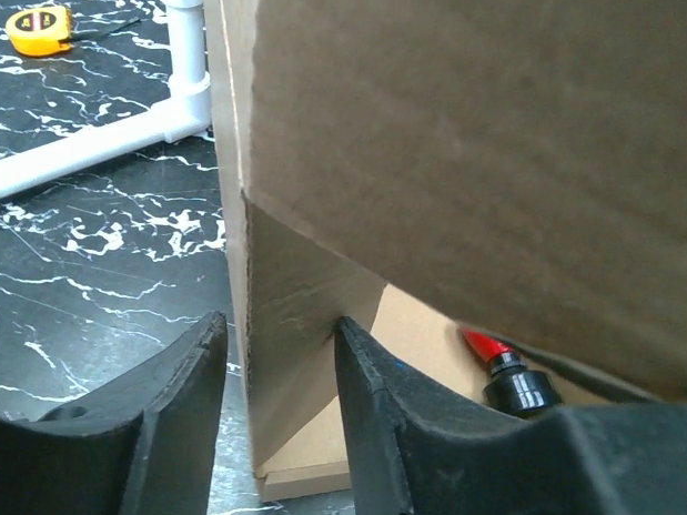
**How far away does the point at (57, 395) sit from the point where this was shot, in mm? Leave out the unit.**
267

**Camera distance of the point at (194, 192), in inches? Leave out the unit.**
14.7

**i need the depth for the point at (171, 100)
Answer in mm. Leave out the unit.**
380

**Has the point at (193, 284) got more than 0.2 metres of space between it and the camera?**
yes

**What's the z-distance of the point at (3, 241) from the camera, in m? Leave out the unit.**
0.320

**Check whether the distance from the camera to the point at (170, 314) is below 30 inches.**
yes

